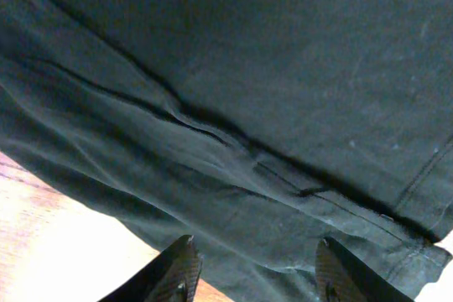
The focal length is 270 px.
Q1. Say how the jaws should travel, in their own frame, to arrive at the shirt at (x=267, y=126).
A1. About 0.6 cm right, 1.5 cm up and 8.7 cm forward.

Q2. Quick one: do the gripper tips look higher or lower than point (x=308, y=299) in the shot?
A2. In the shot, the gripper tips appear higher than point (x=308, y=299).

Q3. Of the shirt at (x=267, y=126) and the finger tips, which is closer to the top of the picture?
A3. The shirt at (x=267, y=126) is nearer the top of the picture than the finger tips.

